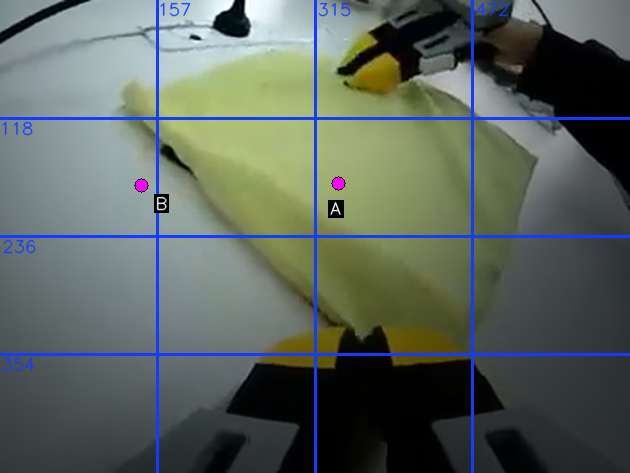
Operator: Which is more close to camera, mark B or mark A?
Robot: Mark B
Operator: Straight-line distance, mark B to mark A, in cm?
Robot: About 10.1cm
